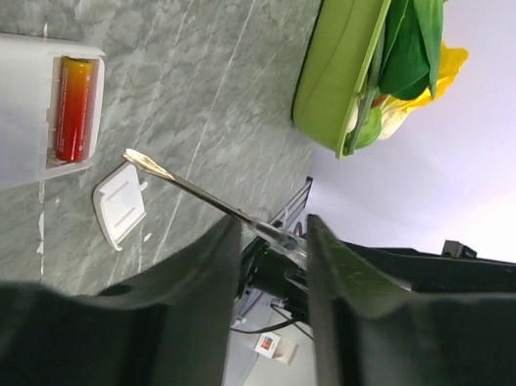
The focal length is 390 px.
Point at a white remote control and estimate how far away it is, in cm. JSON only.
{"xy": [10, 104], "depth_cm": 12.5}
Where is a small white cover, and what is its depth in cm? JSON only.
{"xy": [121, 204], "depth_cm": 22.6}
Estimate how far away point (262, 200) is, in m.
0.527
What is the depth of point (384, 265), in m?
0.160
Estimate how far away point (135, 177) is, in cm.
23.2
